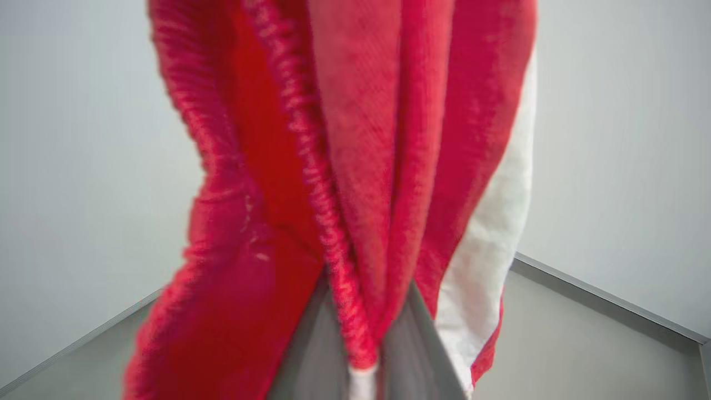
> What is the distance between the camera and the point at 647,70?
It's roughly 14.8 inches from the lens.
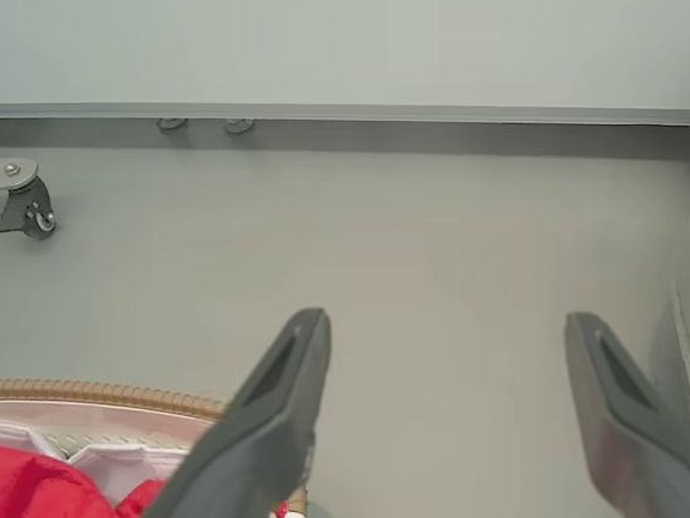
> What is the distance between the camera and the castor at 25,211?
It's roughly 26.4 inches from the lens.
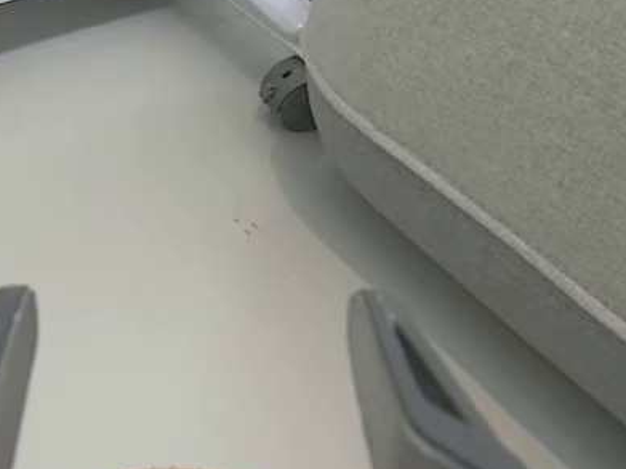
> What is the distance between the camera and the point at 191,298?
It's roughly 20.1 inches from the lens.
